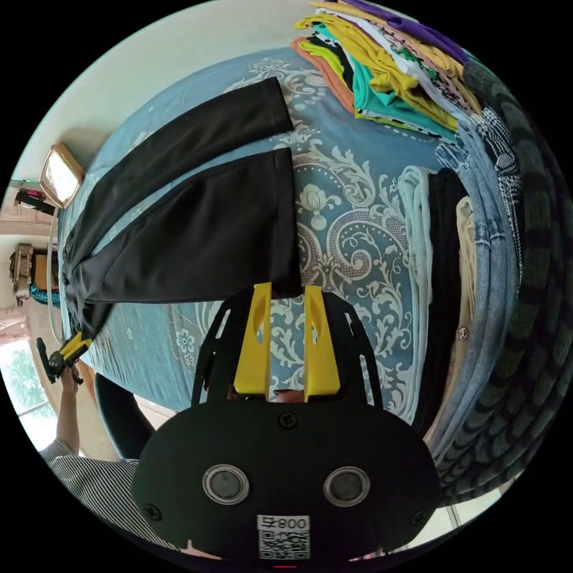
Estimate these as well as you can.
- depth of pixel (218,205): 6.9 inches
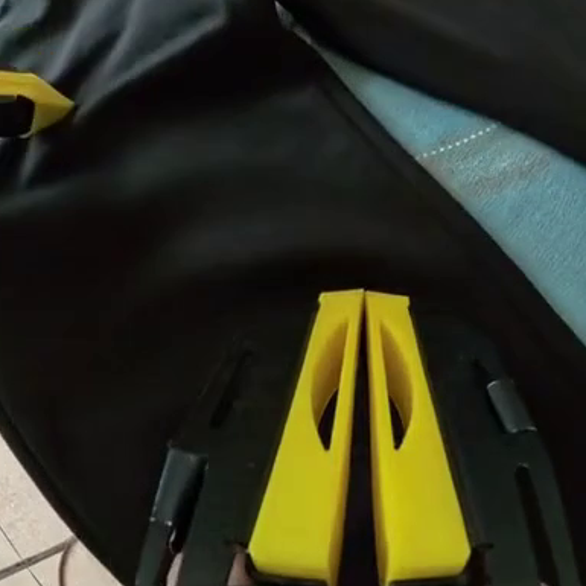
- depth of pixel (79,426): 6.9 inches
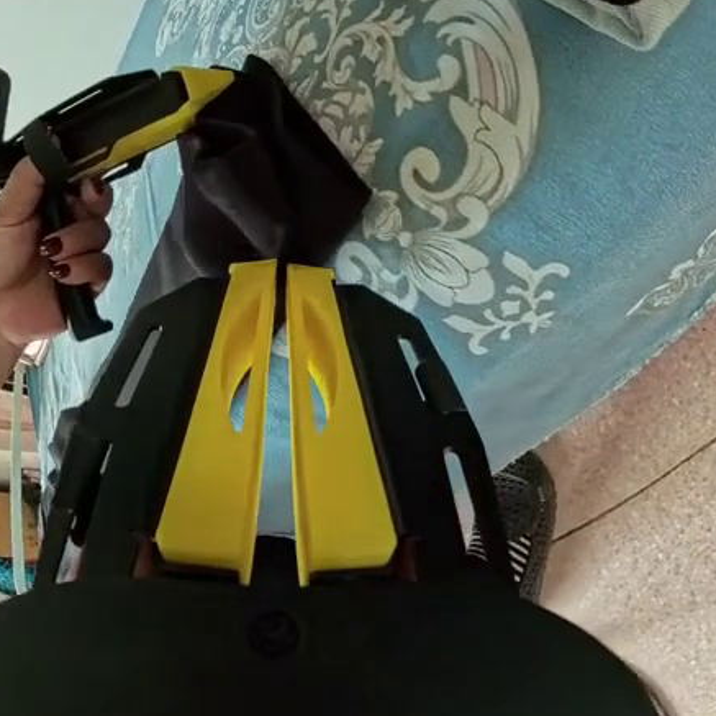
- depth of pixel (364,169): 6.8 inches
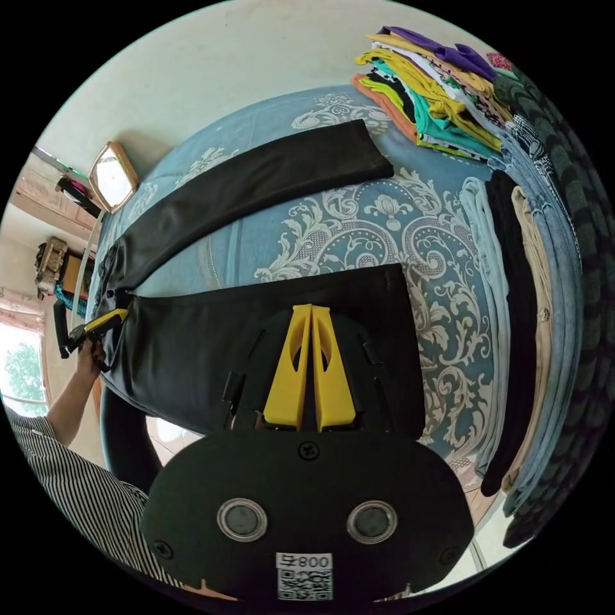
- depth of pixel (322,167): 7.9 inches
